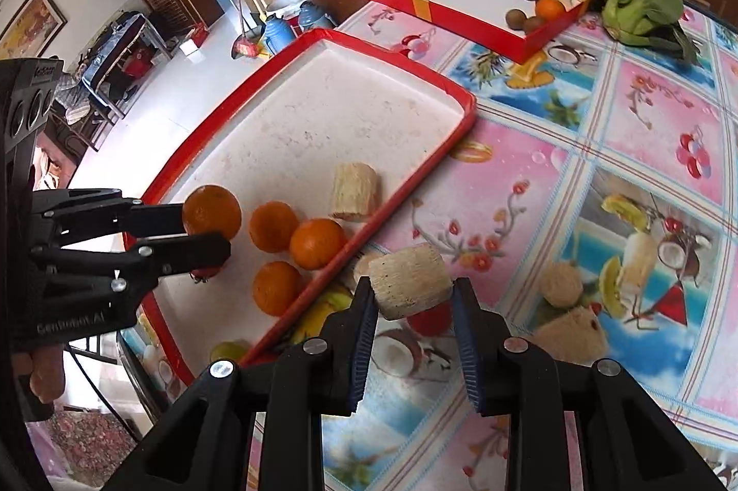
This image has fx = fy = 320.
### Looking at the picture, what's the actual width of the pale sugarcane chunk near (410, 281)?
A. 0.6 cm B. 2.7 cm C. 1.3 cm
B

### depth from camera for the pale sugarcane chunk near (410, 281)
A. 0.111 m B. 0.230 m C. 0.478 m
A

